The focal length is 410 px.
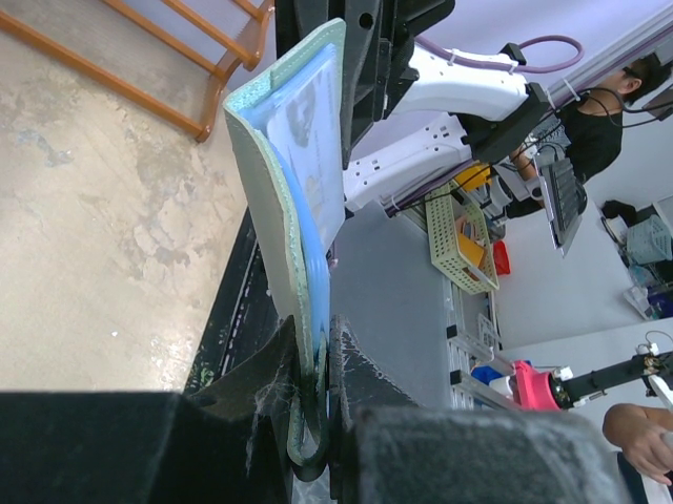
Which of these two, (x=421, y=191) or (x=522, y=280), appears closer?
(x=421, y=191)

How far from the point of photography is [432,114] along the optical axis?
2.741ft

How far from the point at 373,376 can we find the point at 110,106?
64.6 centimetres

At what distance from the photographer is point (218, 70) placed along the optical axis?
0.731 meters

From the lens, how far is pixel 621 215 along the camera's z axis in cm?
309.6

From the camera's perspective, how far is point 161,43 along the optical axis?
0.705m

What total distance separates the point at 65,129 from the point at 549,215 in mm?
760

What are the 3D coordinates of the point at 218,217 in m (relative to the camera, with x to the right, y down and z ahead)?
(-0.192, -0.058, 0.634)

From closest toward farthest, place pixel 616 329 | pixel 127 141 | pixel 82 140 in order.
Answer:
1. pixel 82 140
2. pixel 127 141
3. pixel 616 329

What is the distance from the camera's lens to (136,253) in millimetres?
514

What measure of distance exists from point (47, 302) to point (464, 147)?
52.2 cm

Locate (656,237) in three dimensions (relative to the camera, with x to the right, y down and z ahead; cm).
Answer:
(214.5, -12.1, 275.4)

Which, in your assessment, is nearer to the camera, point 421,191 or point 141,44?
point 141,44

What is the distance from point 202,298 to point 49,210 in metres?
0.203

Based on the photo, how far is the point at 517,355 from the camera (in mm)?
2869

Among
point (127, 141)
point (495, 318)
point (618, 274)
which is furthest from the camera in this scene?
point (495, 318)

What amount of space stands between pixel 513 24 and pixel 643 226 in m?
2.877

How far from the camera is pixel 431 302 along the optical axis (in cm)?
97.5

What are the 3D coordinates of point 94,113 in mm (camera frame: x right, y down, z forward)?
(-340, -195, 555)

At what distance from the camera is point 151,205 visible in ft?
1.839

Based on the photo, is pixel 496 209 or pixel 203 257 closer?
pixel 203 257

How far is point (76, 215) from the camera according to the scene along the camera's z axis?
481 millimetres

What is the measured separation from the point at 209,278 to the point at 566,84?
718 mm
